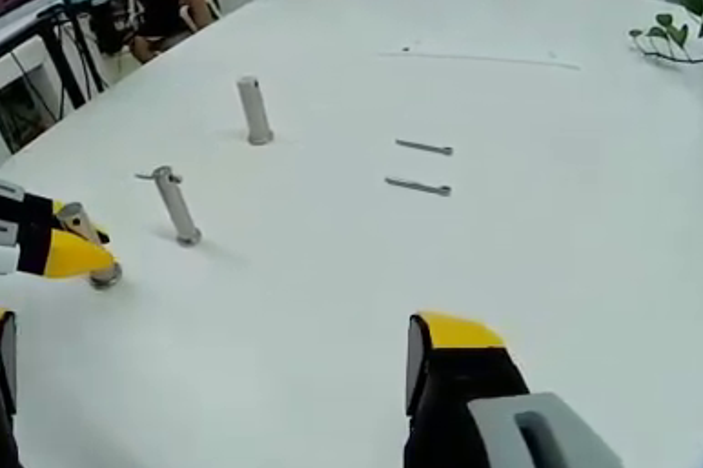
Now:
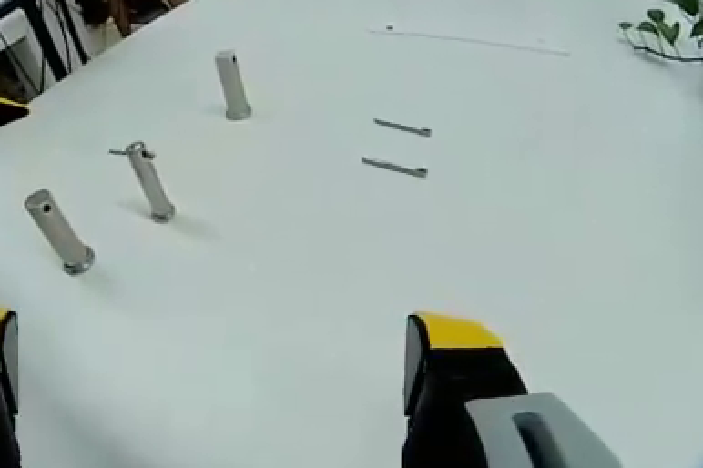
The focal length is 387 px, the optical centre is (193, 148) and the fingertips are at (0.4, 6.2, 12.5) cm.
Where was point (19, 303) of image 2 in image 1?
[42, 320]
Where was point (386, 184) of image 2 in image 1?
[409, 203]
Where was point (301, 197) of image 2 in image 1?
[326, 218]
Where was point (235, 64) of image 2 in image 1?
[257, 89]
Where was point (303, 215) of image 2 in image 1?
[328, 236]
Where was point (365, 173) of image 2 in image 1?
[388, 193]
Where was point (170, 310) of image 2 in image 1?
[197, 330]
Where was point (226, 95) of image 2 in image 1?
[248, 120]
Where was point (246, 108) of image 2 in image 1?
[268, 133]
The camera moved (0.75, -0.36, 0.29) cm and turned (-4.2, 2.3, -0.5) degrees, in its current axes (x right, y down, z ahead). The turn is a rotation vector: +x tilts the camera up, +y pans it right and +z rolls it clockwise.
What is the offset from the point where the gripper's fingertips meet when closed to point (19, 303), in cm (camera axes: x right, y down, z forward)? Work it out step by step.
Match in image 1: (42, 320)
Lens distortion: too large to triangulate
Depth by eye ≈ 24.5 cm
Right of the camera ≈ -12.7 cm
Down from the camera ≈ 11.3 cm
From the fingertips = (right, down, depth) - fingertips = (-12.7, 11.3, 24.5) - (0.4, 6.2, 12.5) = (-13.1, 5.1, 12.0) cm
Is that point where the fingertips would close? no
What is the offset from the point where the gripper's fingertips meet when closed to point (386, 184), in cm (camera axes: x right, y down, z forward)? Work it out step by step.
Match in image 1: (409, 203)
Lens distortion: too large to triangulate
Depth by eye ≈ 24.5 cm
Right of the camera ≈ 13.5 cm
Down from the camera ≈ 2.5 cm
From the fingertips = (right, down, depth) - fingertips = (13.5, 2.5, 24.5) - (0.4, 6.2, 12.5) = (13.1, -3.7, 12.0) cm
Is that point where the fingertips would close? no
